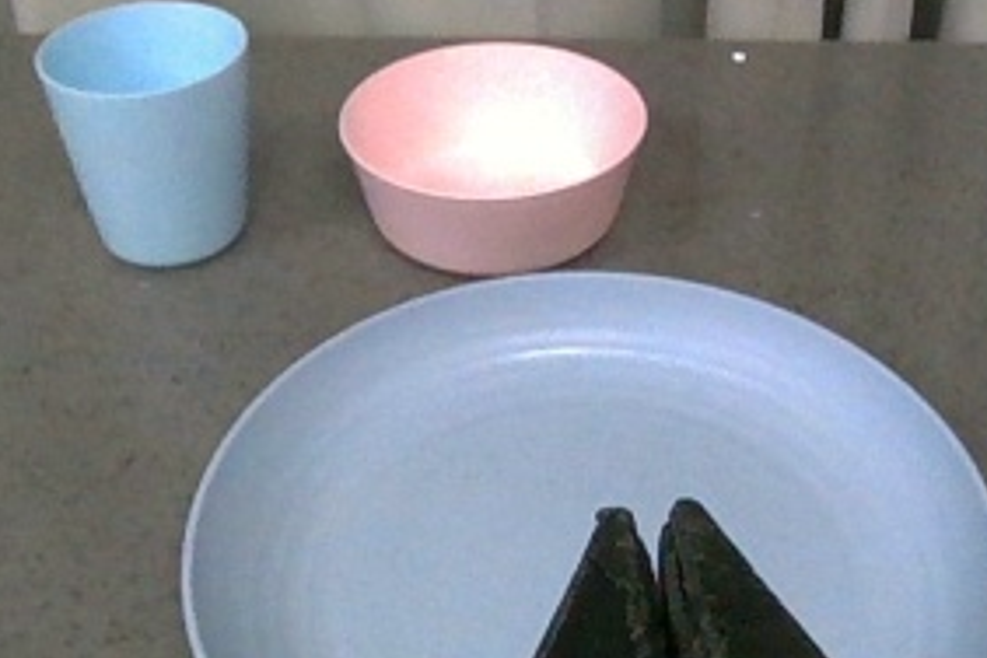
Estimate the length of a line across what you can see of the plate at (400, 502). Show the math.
Physical size ≈ 22.6 cm
Edge pixels: (186, 623), (977, 477)
Size in the image = √((977 - 186)² + (623 - 477)²) = 804 px
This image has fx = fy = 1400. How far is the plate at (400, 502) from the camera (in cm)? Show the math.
Distance = focal length · physical size / size in the image = 1400 · 22.6 / 804 = 39.4 cm
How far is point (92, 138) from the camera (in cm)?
51.0
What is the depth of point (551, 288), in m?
0.486
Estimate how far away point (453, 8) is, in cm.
71.7
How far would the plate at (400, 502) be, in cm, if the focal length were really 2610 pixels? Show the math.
Distance = focal length · physical size / size in the image = 2610 · 22.6 / 804 = 73.4 cm
